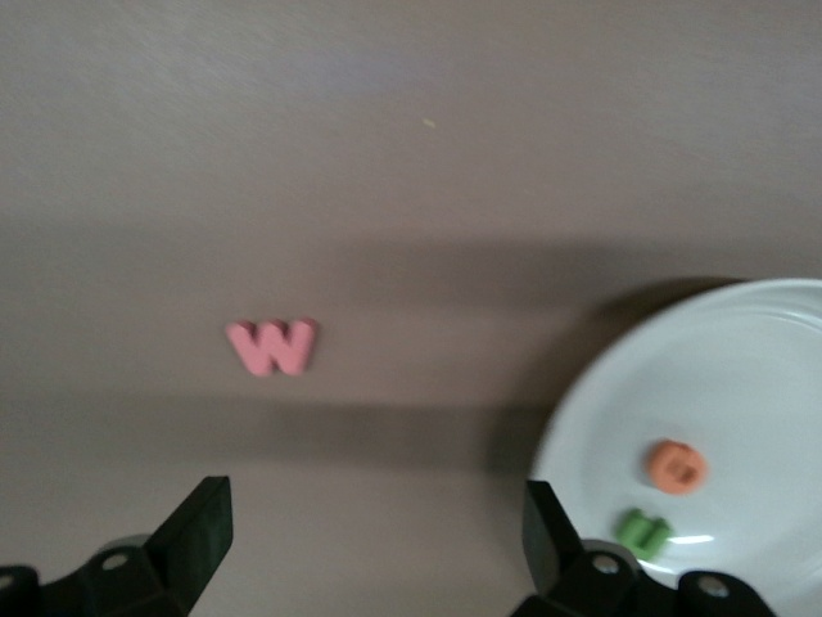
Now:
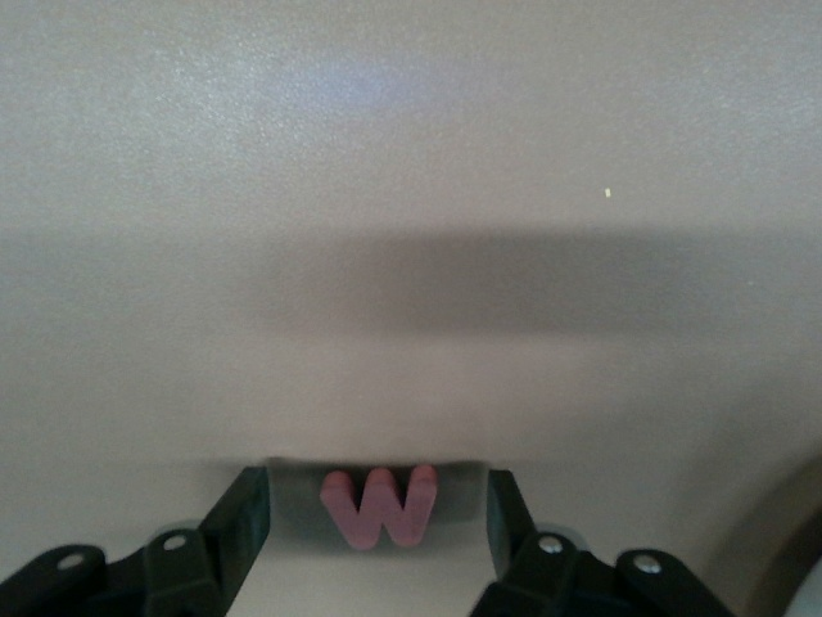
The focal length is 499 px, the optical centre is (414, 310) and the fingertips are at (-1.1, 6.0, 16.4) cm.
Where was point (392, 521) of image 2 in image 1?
[281, 354]
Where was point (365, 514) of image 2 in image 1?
[260, 347]
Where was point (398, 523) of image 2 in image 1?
[284, 354]
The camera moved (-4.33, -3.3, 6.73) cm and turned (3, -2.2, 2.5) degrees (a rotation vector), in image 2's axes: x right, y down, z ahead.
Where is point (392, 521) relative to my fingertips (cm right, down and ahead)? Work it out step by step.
Same point in image 1: (281, 354)
Lens distortion: small
Without the rotation = (281, 354) rotated by (-3, 2.2, -2.5) degrees = (303, 385)
Disparity in y = 385 − 521 = -136 px
Pixels from centre = 385 − 310 = 75 px
Depth = (focal length × move down − pixels from centre × move ahead) ÷ disparity = (499 × (-3.3) − 75 × 6.73) ÷ (-136) = (-1646.7 − 504.75) ÷ (-136) = -2151.45 ÷ (-136) = 15.8 cm
Right of the camera = (x − centre x) × depth ÷ focal length = (392 − 414) × 15.8 ÷ 499 = -0.7 cm
Down from the camera = (y − centre y) × depth ÷ focal length = (521 − 310) × 15.8 ÷ 499 = 6.7 cm
Offset = (right, down, depth) − fingertips = (-0.7, 6.7, 15.8) − (-1.1, 6.0, 16.4) = (0.4, 0.7, -0.6) cm
If I closed now, would that point be between the fingertips? yes
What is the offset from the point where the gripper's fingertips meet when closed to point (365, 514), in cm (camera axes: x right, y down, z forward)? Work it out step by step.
Same point in image 1: (260, 347)
Lens distortion: small
Without the rotation = (260, 347) rotated by (-3, 2.2, -2.5) degrees = (282, 379)
Disparity in y = 379 − 514 = -135 px
Pixels from centre = 379 − 310 = 69 px
Depth = (focal length × move down − pixels from centre × move ahead) ÷ disparity = (499 × (-3.3) − 69 × 6.73) ÷ (-135) = (-1646.7 − 464.37) ÷ (-135) = -2111.07 ÷ (-135) = 15.6 cm
Right of the camera = (x − centre x) × depth ÷ focal length = (365 − 414) × 15.6 ÷ 499 = -1.5 cm
Down from the camera = (y − centre y) × depth ÷ focal length = (514 − 310) × 15.6 ÷ 499 = 6.4 cm
Offset = (right, down, depth) − fingertips = (-1.5, 6.4, 15.6) − (-1.1, 6.0, 16.4) = (-0.4, 0.4, -0.8) cm
If I closed now, would that point be between the fingertips? yes
